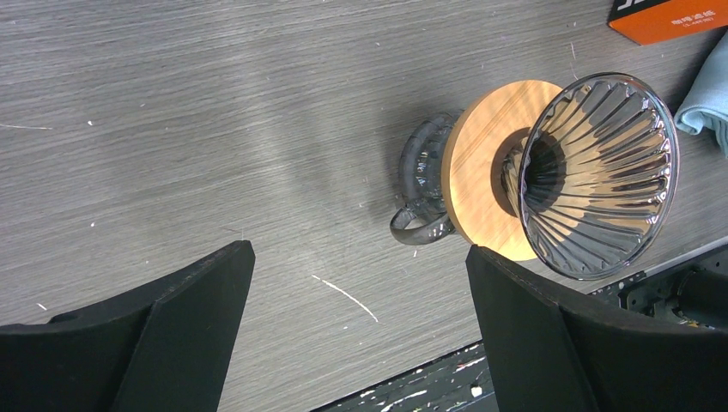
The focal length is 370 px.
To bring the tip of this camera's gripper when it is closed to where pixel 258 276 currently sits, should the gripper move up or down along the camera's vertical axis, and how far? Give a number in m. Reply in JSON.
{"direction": "down", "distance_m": 0.039}

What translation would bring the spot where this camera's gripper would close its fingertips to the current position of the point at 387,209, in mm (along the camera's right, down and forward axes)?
(24, -17, 186)

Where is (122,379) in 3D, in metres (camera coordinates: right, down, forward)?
(-0.046, 0.033, 0.070)

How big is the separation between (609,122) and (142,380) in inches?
9.78

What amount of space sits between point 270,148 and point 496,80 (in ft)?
0.71

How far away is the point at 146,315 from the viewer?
7.8 cm

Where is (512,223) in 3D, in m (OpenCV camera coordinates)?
(0.099, 0.010, 0.247)

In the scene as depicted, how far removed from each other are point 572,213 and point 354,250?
17.4 centimetres

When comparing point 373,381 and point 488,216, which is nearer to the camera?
point 488,216

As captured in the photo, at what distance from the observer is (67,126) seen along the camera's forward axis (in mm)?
256

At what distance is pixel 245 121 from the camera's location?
0.29 m

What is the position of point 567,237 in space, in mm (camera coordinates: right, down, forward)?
(123, 18, 224)

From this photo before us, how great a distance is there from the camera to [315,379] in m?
0.34

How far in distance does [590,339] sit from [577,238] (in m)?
0.18

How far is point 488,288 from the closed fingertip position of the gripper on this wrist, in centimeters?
5.1

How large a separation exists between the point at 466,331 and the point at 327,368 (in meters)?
0.15

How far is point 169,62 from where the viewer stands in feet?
0.88

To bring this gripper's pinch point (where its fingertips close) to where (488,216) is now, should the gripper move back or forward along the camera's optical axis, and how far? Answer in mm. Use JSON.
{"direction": "forward", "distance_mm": 91}

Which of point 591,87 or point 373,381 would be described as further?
point 373,381

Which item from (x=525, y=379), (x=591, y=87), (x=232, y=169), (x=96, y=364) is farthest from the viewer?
(x=232, y=169)

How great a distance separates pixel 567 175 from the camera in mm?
249

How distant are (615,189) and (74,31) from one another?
0.37 meters

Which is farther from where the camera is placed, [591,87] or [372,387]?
[372,387]

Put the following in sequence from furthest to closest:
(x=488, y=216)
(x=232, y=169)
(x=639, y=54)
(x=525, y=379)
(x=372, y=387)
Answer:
(x=639, y=54), (x=372, y=387), (x=232, y=169), (x=488, y=216), (x=525, y=379)

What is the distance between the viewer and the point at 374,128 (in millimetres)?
320

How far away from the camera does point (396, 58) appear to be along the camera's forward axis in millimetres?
317

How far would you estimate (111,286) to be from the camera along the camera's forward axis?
279mm
